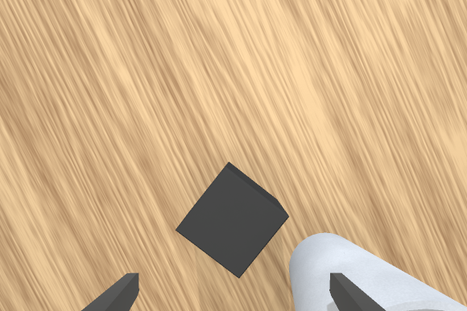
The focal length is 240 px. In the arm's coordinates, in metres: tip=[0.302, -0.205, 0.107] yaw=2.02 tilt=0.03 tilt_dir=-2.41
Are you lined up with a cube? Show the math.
Cube: pixel (233, 220)
Going straight down, the gripper lands at: (236, 238)
Error right in the image ~ -0.002 m
Error up in the image ~ 0.010 m
Image right, in the arm's axes = (cos(yaw), sin(yaw)) = (cos(2.02), sin(2.02)) = (-0.434, 0.901)
Image up, in the arm's axes = (-sin(yaw), cos(yaw)) = (-0.901, -0.434)
Move = error right * image right + error up * image up = -0.002 * (-0.434, 0.901) + 0.010 * (-0.901, -0.434) = (-0.008, -0.006) m
Target = tip + move = (0.302, -0.205) + (-0.008, -0.006) = (0.294, -0.211) m
Distance to move = sqrt((-0.008)**2 + (-0.006)**2) = 0.010 m
Lined up (within 0.02 m)? 0.010 < 0.02, so yes
